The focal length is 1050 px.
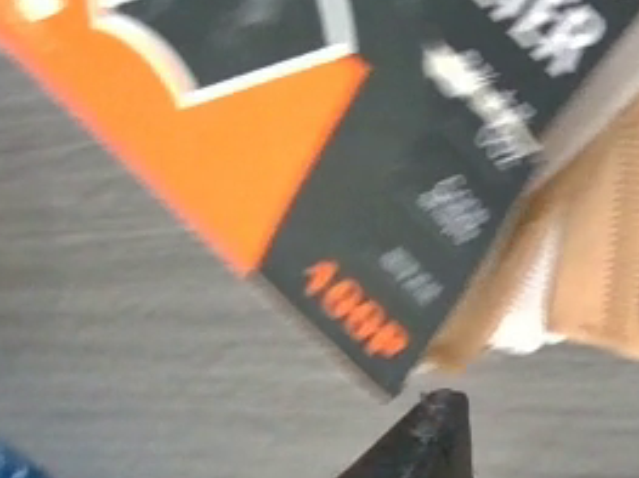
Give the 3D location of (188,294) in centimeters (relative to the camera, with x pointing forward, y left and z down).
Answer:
(32.0, 3.6, 1.6)

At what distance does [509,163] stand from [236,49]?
6.4 cm

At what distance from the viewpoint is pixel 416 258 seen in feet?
0.67

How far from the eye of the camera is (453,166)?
195mm

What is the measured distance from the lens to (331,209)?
8.44 inches

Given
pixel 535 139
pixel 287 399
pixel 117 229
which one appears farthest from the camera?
pixel 117 229

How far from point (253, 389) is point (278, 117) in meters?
0.12

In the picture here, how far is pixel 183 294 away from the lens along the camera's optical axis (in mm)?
322

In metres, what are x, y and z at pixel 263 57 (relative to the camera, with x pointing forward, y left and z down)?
(0.217, 0.010, -0.036)

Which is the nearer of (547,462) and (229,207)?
(229,207)

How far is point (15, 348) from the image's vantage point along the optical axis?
0.37m

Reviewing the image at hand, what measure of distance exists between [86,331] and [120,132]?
4.70 inches

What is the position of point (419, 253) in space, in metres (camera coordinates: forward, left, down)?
(0.203, -0.019, 0.003)

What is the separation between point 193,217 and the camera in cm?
23.7

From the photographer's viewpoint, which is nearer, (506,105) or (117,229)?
(506,105)

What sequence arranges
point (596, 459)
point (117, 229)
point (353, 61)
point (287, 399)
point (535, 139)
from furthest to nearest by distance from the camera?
point (117, 229) > point (287, 399) > point (596, 459) > point (353, 61) > point (535, 139)

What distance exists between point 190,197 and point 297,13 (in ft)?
0.16

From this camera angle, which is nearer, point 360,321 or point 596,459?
point 360,321

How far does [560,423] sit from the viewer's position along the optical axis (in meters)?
0.25

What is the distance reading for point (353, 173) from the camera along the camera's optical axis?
21.0 centimetres

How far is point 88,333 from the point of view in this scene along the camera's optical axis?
34.8cm

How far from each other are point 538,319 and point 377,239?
43mm

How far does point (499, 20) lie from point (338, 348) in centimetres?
7.5
